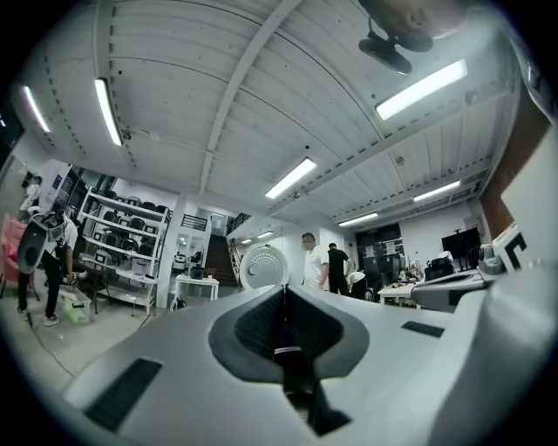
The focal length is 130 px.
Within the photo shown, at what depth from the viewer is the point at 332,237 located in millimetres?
4147

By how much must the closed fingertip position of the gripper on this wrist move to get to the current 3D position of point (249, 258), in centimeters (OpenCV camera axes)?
(-16.1, 11.6, 48.3)

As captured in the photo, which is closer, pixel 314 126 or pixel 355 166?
pixel 314 126

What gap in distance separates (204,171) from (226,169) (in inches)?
16.80

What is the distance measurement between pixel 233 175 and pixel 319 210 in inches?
103.60

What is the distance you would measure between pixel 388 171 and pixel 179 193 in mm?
4769

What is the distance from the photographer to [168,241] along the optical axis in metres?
2.38

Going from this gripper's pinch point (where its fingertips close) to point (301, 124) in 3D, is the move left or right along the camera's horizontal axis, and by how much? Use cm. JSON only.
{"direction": "right", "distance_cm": 24.4}

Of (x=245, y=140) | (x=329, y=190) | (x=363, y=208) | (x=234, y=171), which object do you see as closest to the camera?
(x=245, y=140)

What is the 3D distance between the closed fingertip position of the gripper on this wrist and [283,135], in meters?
2.08

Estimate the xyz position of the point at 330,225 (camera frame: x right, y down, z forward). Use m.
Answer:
(1.625, 0.105, 4.286)

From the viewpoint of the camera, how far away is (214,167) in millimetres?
2357

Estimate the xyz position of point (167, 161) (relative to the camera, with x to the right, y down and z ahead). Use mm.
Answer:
(-2349, -1243, 2053)

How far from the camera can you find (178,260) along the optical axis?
5935 millimetres

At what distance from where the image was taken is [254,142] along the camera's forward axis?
184.3 cm

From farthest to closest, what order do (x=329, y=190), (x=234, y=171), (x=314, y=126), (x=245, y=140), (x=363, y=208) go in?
(x=363, y=208), (x=329, y=190), (x=234, y=171), (x=245, y=140), (x=314, y=126)

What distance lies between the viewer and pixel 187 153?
1.96 meters

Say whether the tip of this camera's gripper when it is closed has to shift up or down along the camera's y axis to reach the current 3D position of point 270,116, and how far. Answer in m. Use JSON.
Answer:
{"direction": "up", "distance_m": 1.435}

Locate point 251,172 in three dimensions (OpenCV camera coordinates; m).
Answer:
(-0.614, -0.975, 2.479)

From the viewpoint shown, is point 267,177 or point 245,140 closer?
point 245,140

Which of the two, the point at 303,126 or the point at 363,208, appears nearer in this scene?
the point at 303,126

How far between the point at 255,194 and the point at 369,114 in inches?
110.61

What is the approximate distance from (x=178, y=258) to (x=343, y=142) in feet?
27.85

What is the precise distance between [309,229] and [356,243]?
91.94 inches

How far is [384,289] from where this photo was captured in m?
1.56

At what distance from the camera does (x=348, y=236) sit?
4716 mm

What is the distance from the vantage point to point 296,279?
4019mm
